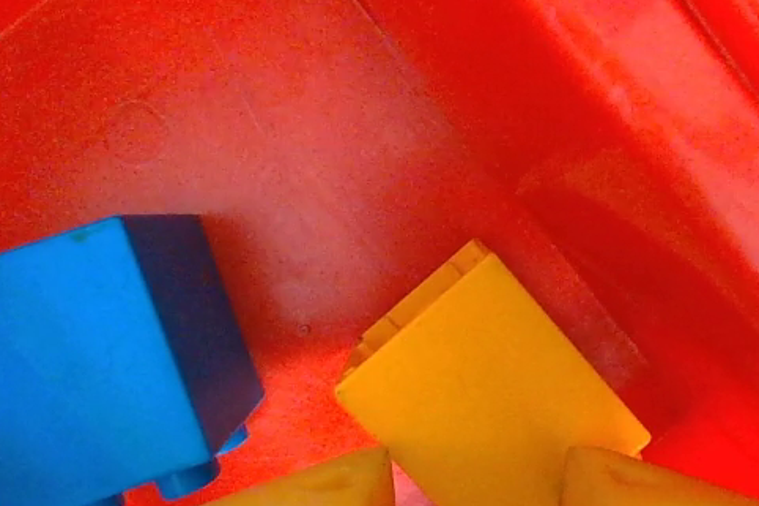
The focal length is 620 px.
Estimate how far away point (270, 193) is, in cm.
11.7
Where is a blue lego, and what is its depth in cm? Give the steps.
Pixel: (98, 360)
Endpoints: (53, 237), (138, 486)
Size in the image = sqrt((138 - 53)^2 + (486 - 237)^2) = 263 px
Actual size: about 3.8 cm
Distance = focal length * actual size / size in the image = 620 * 3.8 / 263 = 9.0 cm
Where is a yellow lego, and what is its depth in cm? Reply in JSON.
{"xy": [492, 415], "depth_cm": 9.1}
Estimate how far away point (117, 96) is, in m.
0.12
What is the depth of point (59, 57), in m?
0.11
